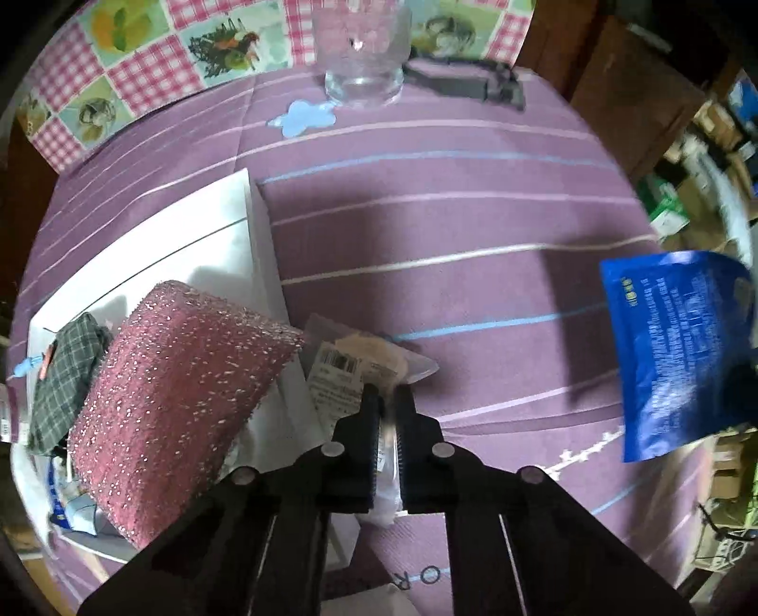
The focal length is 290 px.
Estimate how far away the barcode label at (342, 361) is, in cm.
14.1
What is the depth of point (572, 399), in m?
0.132
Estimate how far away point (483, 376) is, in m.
0.137
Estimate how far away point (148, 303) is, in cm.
7.8
